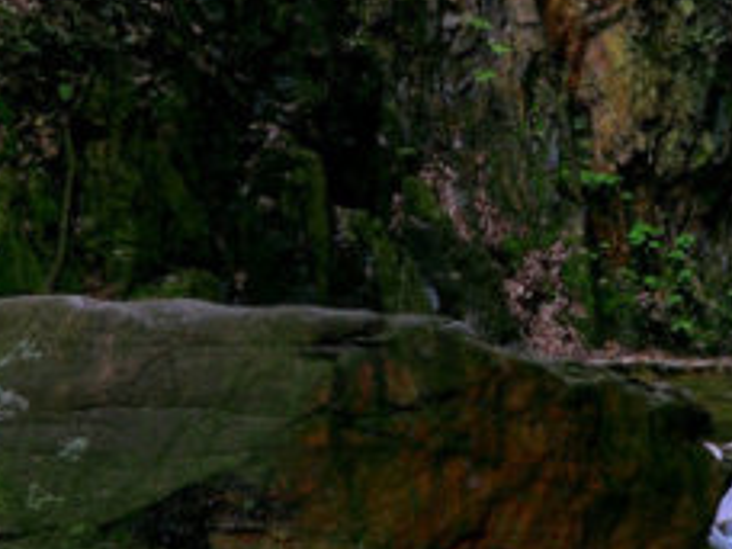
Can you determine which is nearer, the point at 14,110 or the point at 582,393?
the point at 582,393

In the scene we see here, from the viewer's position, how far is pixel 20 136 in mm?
10063

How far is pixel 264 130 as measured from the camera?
1125 cm

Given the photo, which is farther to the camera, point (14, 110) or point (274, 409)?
point (14, 110)

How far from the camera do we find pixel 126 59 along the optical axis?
413 inches

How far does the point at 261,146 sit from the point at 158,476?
6.79m

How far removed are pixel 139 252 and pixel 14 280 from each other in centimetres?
89

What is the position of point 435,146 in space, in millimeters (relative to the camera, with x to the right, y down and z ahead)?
(734, -1358, 14291)

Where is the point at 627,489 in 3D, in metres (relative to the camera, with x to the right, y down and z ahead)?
(0.98, 0.80, 5.07)

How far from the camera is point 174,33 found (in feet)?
35.5

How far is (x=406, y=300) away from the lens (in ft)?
40.6

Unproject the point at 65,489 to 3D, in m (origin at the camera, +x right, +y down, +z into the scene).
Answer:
(-0.95, 0.68, 4.67)

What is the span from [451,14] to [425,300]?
3.71 metres

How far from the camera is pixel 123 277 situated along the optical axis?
10155mm

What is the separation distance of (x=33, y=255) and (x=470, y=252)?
515 centimetres

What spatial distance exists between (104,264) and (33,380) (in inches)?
209

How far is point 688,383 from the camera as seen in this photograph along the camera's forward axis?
567 inches

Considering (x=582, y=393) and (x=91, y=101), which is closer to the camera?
(x=582, y=393)

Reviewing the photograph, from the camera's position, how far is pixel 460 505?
187 inches

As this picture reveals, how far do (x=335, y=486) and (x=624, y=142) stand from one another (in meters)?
11.7

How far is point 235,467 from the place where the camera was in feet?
15.1
